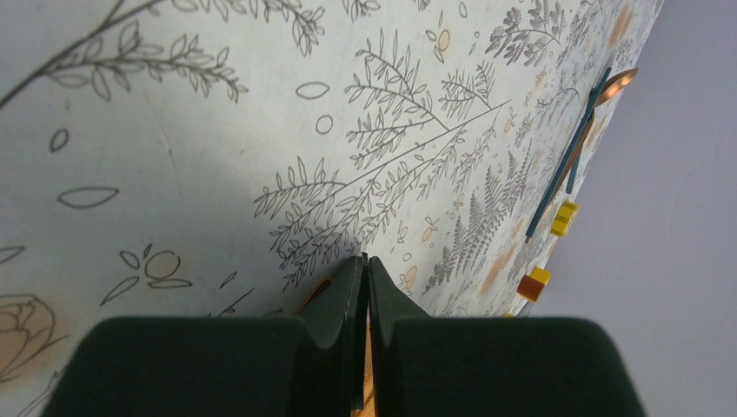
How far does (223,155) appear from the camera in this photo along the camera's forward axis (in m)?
0.086

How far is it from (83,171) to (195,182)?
0.069 ft

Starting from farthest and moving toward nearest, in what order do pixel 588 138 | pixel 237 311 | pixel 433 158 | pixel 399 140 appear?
pixel 588 138 > pixel 433 158 > pixel 399 140 > pixel 237 311

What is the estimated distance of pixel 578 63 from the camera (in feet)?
0.966

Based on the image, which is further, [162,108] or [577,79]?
[577,79]

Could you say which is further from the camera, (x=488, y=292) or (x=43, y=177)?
(x=488, y=292)

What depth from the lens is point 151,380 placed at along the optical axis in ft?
0.102

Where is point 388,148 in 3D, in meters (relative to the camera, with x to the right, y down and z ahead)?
(0.006, -0.023, 0.137)

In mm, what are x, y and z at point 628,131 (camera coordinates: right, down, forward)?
(425, -133, 608)

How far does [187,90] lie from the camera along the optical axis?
7.4 cm

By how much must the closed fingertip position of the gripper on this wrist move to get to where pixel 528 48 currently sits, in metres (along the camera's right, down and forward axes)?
(0.088, -0.108, 0.051)

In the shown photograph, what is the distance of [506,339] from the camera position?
0.109 feet

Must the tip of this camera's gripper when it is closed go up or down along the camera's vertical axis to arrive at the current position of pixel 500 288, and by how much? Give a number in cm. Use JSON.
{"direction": "down", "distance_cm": 7.1}

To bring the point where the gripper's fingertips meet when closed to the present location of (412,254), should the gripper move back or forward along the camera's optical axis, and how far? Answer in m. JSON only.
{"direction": "forward", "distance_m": 0.045}

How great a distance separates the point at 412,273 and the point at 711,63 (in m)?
0.609

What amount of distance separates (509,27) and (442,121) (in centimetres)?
6.0

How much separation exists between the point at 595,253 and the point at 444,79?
2.300 feet

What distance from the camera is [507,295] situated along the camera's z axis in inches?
19.61

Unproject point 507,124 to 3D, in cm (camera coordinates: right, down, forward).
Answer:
(8.3, -5.3, 22.5)

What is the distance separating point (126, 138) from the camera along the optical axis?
6.9 cm

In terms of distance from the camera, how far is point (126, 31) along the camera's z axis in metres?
0.062

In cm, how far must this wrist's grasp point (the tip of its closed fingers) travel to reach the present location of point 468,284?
18.6

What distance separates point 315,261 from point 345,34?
2.87 inches

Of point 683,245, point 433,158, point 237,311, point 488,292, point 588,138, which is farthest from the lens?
point 683,245

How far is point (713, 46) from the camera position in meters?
0.517

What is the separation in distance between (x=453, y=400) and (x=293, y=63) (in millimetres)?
83
